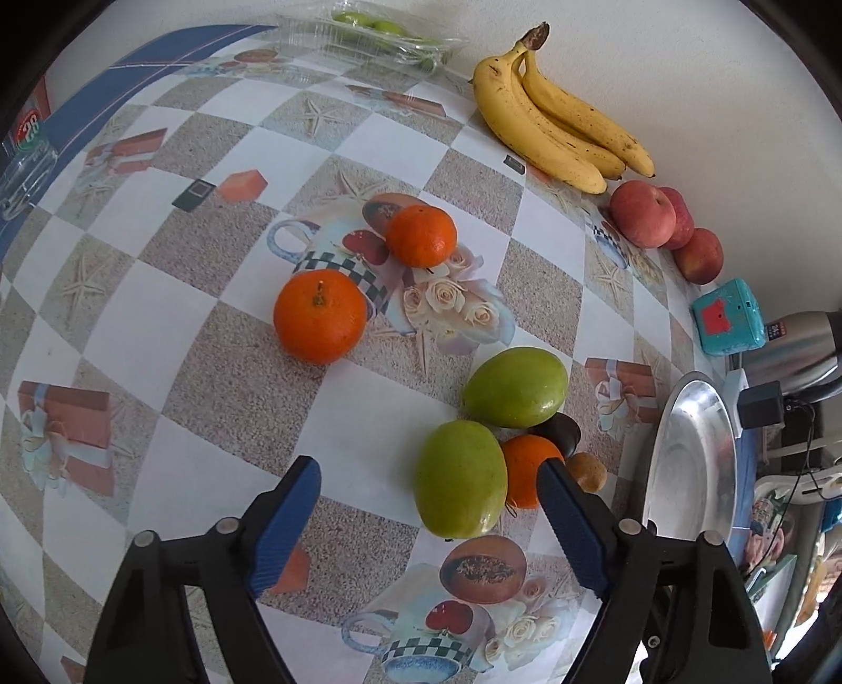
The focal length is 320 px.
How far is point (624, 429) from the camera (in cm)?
20.3
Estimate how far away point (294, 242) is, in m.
0.152
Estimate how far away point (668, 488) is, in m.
0.213
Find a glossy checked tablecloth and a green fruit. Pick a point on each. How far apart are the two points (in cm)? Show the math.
Glossy checked tablecloth: pixel (221, 383), depth ≈ 12.5 cm
Green fruit: pixel (460, 479), depth ≈ 11.7 cm
Difference in the image plane ≈ 11.1 cm
Depth difference = 12.5 - 11.7 = 0.8 cm
Distance = √(difference in the image plane² + depth difference²) = √(11.1² + 0.8²) = 11.1 cm
